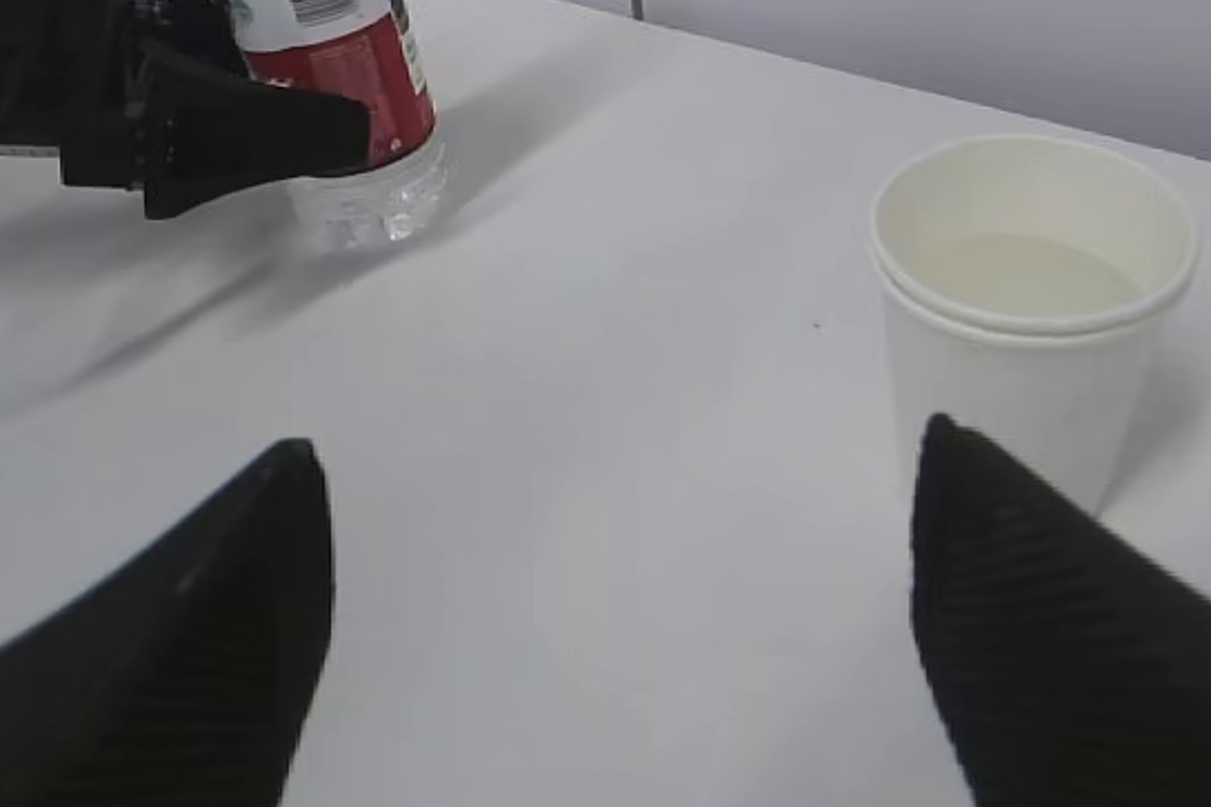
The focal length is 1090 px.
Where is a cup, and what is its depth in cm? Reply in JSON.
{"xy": [1034, 258], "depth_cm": 27.8}
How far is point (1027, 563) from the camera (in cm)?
9.1
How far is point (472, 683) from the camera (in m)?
0.275
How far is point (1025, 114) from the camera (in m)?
0.493
